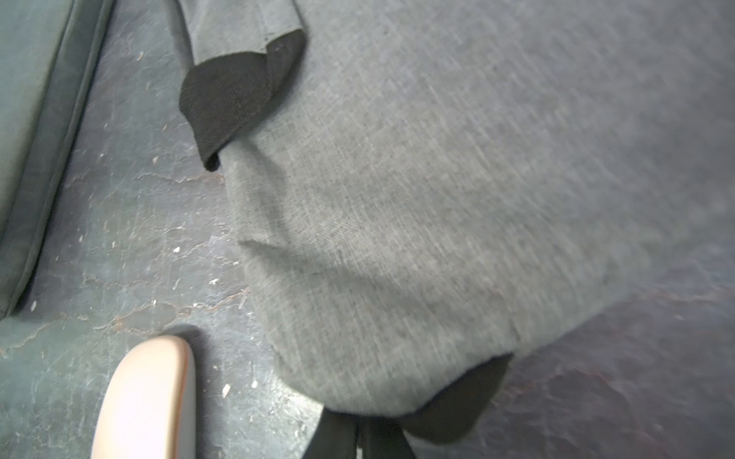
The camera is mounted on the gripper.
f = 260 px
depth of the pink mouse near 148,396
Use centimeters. ~13.1 centimeters.
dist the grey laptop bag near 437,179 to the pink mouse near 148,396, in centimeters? ~17.1 centimeters.
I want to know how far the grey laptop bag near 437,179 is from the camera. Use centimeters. ~8.1 centimeters.
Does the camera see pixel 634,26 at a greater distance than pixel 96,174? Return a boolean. False
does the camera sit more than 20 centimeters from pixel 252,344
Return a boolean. False
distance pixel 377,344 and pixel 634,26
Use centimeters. ~11.8 centimeters.
